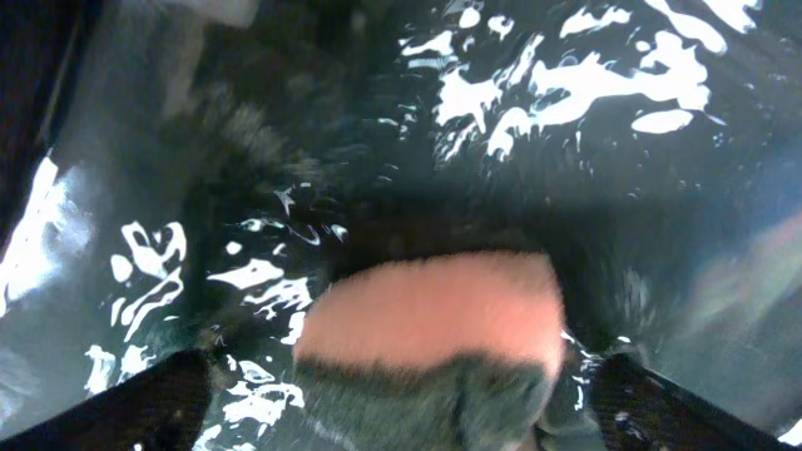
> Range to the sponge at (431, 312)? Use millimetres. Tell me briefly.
77 mm.
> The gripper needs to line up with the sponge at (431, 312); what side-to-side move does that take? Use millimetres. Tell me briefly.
Looks like 6 mm to the right.
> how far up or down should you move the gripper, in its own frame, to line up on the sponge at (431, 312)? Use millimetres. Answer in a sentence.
That's 24 mm up, gripper frame.
